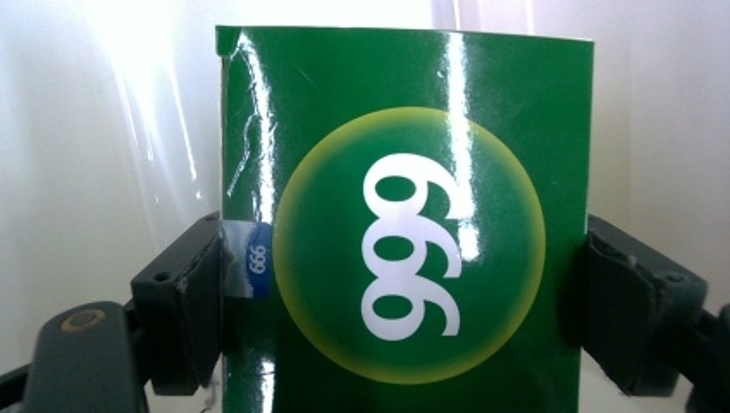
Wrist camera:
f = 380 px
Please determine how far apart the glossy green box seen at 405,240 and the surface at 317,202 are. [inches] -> roughly 0.7 in
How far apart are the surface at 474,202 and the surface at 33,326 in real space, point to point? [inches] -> roughly 7.6 in
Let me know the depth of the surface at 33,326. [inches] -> roughly 6.3 in
